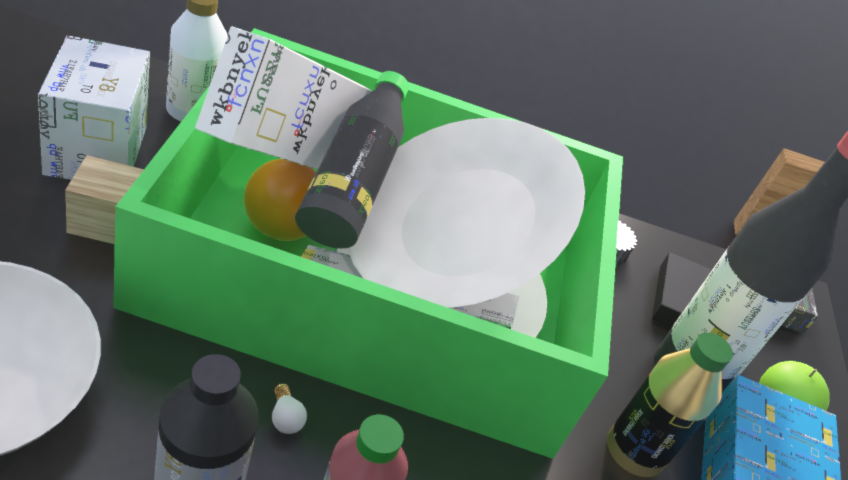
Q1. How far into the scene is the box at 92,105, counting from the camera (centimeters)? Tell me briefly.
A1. 77.9 centimetres or so.

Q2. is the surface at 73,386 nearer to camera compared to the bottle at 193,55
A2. yes

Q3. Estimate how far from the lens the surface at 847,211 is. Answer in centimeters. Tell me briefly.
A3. 287.4 centimetres.

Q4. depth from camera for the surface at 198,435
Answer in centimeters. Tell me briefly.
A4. 55.0 centimetres, roughly.

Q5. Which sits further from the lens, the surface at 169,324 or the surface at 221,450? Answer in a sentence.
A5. The surface at 169,324 is the farther one.

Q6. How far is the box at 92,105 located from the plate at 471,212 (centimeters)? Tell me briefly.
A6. approx 35.3 centimetres

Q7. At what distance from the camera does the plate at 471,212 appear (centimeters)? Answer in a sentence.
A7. The depth is 77.6 centimetres.

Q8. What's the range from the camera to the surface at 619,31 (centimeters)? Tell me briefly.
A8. Approximately 338.4 centimetres.

